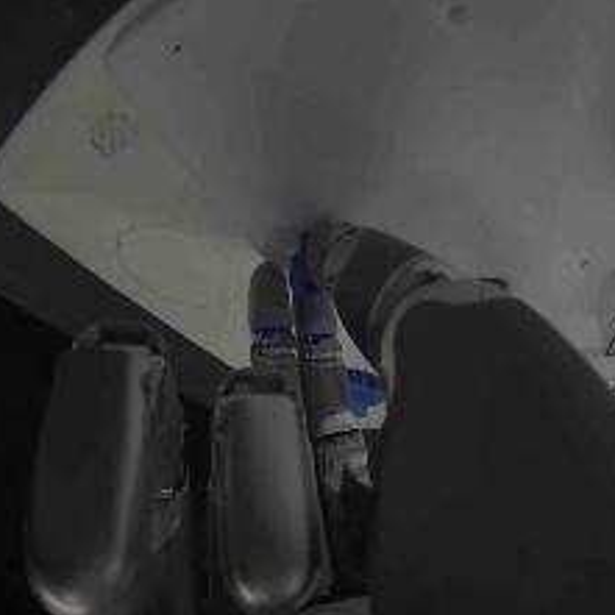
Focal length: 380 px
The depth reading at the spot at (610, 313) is 5.7 inches.
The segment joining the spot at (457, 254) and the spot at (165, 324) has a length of 7.3 inches.
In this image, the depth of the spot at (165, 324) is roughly 9.5 inches.
